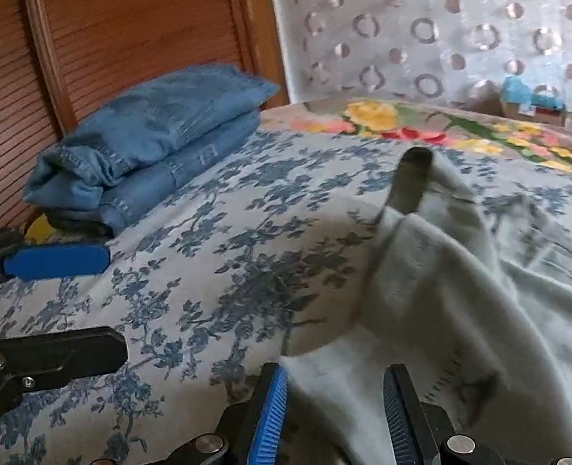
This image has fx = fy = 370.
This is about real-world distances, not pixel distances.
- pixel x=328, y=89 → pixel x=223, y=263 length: 7.0ft
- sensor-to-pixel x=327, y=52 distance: 6.6ft
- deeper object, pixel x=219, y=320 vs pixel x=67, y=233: pixel x=67, y=233
